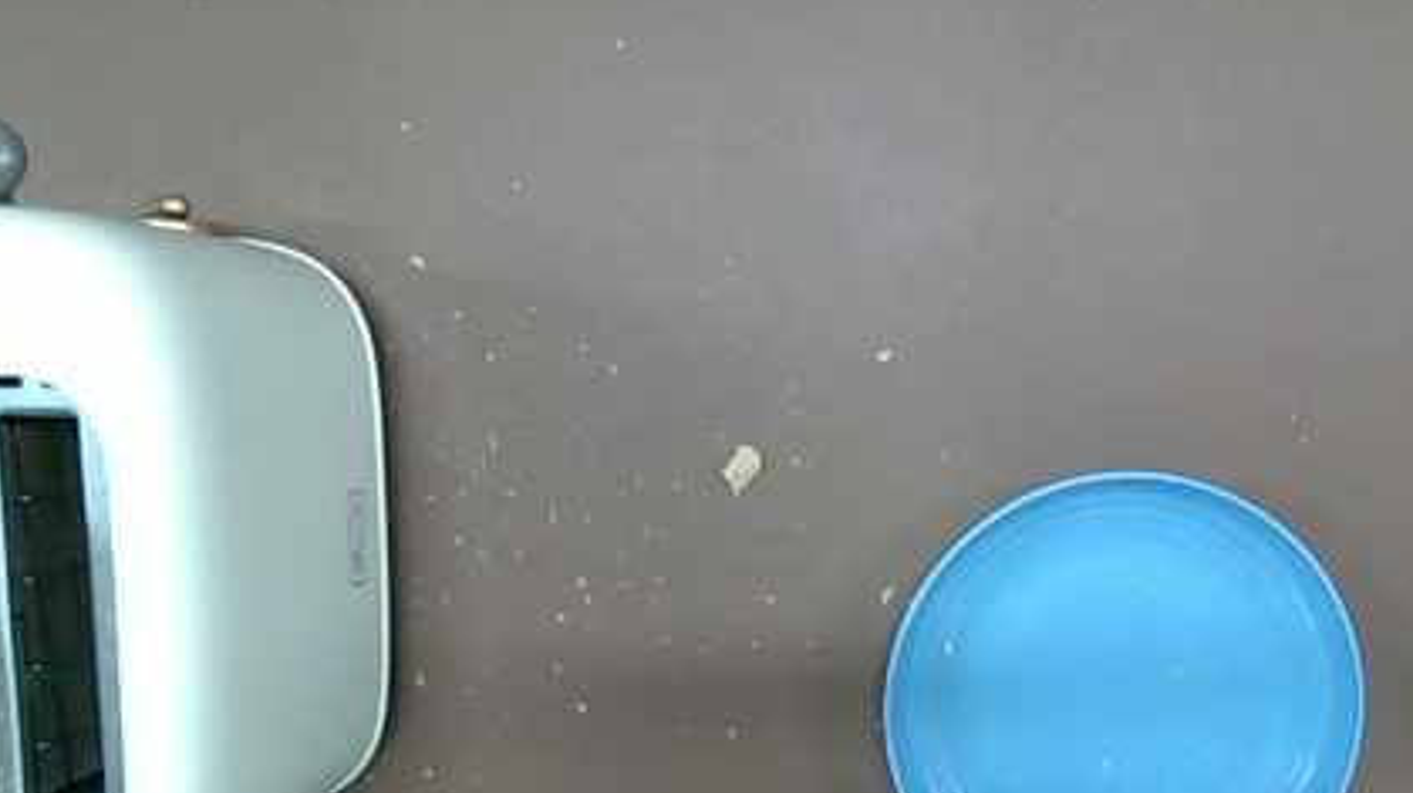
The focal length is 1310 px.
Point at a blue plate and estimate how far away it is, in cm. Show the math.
Position in the image: (1124, 673)
Opposite edges: (885, 706), (1364, 706)
Span in pixels = 1364 - 885 = 479 px
Real span ≈ 19.7 cm
Depth = focal length × real span / span in pixels = 1310 × 19.7 / 479 = 53.9 cm
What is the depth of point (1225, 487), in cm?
55.1
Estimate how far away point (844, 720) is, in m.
0.56
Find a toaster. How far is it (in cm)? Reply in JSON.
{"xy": [150, 406], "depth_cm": 38.7}
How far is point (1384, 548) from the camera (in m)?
0.56
